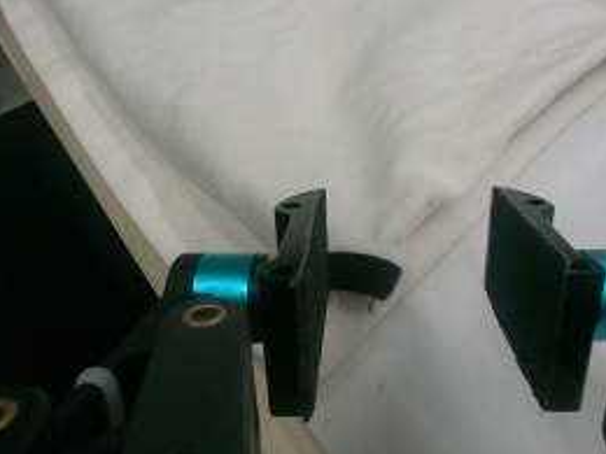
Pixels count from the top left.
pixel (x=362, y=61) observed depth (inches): 7.8
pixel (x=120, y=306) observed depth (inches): 10.6
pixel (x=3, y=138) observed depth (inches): 14.0
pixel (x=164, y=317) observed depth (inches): 2.8
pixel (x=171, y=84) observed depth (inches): 8.1
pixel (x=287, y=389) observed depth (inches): 3.2
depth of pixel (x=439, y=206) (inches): 6.0
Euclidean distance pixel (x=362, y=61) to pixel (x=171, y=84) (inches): 3.0
